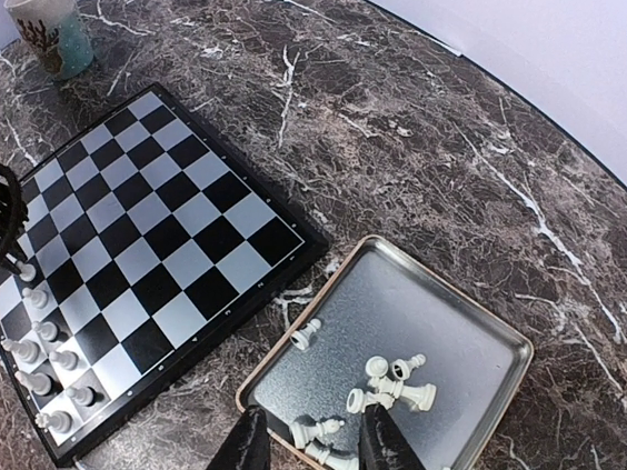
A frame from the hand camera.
The depth of point (x=286, y=146) exceeds that of point (x=86, y=223) by six centimetres.
The estimated distance from point (x=615, y=116) to point (x=286, y=146) is thirty-nine centimetres.
Looking through the camera, point (x=42, y=286) is about twenty-seven centimetres away.
The camera sees point (x=615, y=116) at a depth of thirty-four centimetres.
The camera sees point (x=418, y=420) at a depth of twenty-five centimetres.
In camera coordinates, point (x=444, y=155) has a depth of thirty-six centimetres.
The vector from point (x=549, y=423) to point (x=42, y=286) has a length of forty-four centimetres.
Straight-line distance, point (x=86, y=223) to point (x=444, y=155): thirty-five centimetres.
